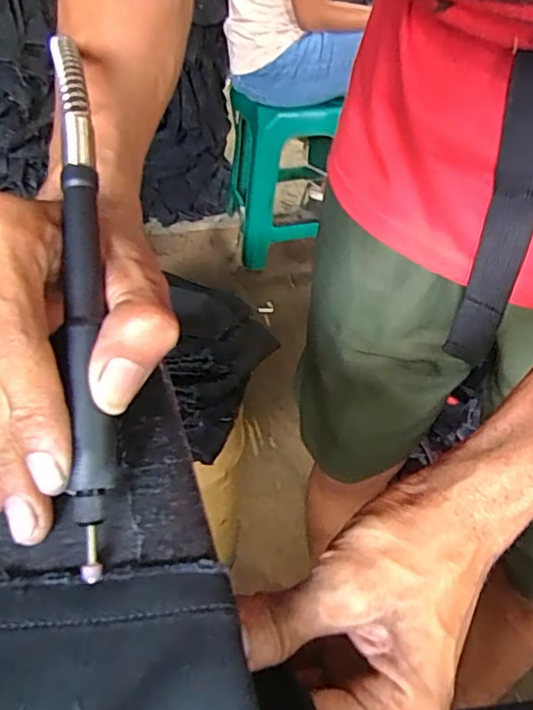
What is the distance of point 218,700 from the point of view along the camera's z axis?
161 mm

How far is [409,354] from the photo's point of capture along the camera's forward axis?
507 mm

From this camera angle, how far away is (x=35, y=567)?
0.189 meters

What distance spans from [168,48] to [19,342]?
0.240 meters

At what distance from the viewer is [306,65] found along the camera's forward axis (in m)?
1.396

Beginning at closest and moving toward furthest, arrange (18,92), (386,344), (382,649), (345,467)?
(382,649) < (386,344) < (345,467) < (18,92)

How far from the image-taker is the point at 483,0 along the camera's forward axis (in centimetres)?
23.1

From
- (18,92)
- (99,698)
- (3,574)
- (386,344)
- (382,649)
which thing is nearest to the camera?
(99,698)

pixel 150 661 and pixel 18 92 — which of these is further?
pixel 18 92

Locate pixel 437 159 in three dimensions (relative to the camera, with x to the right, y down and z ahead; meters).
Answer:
(0.115, -0.133, 0.389)

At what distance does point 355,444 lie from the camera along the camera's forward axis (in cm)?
60.6

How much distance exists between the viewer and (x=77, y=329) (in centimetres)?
19.5

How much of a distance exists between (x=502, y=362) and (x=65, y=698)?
396 mm

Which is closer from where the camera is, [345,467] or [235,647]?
[235,647]

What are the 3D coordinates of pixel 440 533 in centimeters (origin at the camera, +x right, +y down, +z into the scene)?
(6.5, 6.7, 21.9)

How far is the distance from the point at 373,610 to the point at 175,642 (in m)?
0.075

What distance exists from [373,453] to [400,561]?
41.8cm

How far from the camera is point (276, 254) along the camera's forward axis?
1.740 metres

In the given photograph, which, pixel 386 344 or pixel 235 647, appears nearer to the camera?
pixel 235 647

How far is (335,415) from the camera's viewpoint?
0.587 m

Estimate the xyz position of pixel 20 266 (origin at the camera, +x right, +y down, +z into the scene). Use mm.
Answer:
(-81, -29, 183)

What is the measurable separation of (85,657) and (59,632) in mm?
12

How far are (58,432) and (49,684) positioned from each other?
0.239 ft
